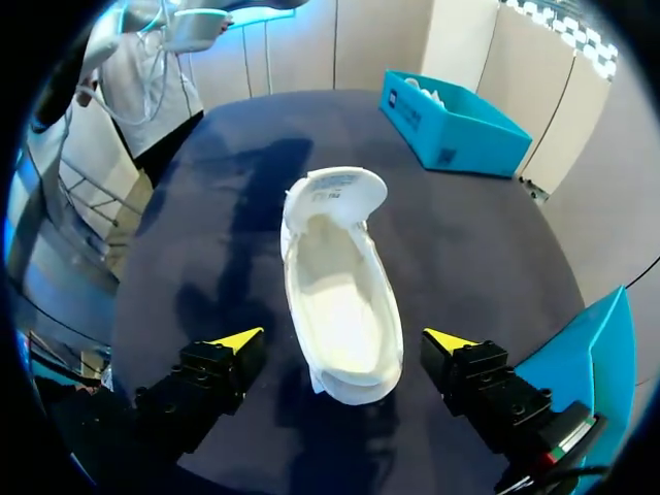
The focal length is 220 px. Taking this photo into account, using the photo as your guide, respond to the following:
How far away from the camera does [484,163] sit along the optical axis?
40.1 cm

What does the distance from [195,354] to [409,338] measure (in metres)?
0.234

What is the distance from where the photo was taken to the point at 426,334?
0.103 metres

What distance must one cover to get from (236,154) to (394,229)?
39.4 centimetres

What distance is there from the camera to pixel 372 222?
1.084 feet

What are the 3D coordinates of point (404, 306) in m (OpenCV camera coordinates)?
(0.077, 0.067, 0.263)

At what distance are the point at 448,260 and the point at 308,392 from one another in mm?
262

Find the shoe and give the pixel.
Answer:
(345,299)

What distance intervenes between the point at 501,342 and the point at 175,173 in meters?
0.745

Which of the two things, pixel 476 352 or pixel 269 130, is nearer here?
pixel 476 352

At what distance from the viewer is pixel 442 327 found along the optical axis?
0.818ft

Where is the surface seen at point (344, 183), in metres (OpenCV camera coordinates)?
(0.000, -0.047, 0.139)

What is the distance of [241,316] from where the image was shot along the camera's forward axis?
24.5 cm

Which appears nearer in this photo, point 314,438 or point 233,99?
point 314,438

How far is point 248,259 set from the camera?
0.287 meters

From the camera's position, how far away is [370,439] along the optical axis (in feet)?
0.579

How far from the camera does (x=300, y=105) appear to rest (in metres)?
0.580

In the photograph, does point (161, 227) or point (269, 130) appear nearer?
point (161, 227)
